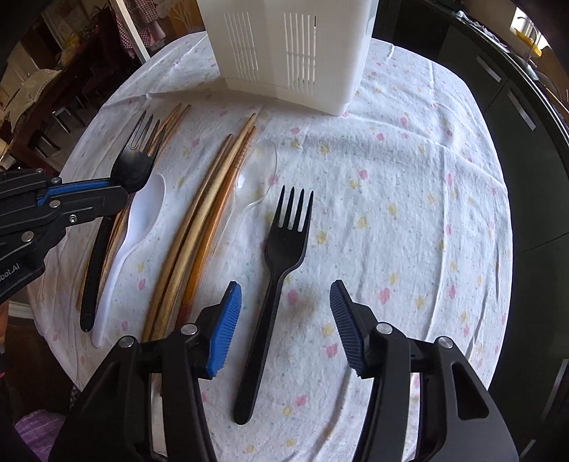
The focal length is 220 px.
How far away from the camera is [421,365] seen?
0.060 meters

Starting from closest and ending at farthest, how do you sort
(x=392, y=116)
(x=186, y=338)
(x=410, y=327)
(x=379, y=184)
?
(x=186, y=338) → (x=410, y=327) → (x=379, y=184) → (x=392, y=116)

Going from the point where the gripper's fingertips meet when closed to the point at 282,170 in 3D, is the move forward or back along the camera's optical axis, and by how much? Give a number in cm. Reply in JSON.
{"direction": "forward", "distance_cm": 3.1}

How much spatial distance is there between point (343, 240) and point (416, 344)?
0.282 feet

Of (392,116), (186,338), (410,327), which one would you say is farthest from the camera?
(392,116)

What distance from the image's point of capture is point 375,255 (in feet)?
0.454

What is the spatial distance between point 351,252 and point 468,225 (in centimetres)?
11.8

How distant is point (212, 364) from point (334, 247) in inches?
4.09

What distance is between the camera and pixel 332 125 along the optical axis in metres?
0.171

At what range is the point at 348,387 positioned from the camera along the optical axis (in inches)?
4.48

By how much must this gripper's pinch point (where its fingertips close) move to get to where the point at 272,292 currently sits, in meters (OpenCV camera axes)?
(-0.007, -0.001, 0.003)

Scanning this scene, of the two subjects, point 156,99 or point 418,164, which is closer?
point 418,164

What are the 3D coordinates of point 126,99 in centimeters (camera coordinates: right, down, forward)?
(-23.8, -20.6, 22.1)

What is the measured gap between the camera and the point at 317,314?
130mm

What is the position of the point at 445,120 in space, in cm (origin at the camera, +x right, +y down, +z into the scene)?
(18.7, -13.1, 17.3)

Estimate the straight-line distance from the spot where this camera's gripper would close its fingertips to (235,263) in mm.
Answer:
39

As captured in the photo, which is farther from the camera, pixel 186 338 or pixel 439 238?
pixel 439 238

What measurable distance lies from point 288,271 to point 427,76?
33.6cm

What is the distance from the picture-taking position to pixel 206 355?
0.070 metres

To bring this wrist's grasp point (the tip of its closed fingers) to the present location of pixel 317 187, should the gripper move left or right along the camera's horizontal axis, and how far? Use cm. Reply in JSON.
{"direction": "right", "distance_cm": 2.4}

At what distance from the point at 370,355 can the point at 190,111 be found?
0.819ft

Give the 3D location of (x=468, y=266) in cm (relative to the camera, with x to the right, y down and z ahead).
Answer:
(15.1, 2.6, 12.9)

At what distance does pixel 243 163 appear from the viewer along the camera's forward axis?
16.4cm

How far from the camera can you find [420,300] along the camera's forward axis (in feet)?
0.416

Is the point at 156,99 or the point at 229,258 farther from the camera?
the point at 156,99

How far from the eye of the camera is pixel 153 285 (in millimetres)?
141

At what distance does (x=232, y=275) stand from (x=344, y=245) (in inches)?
3.02
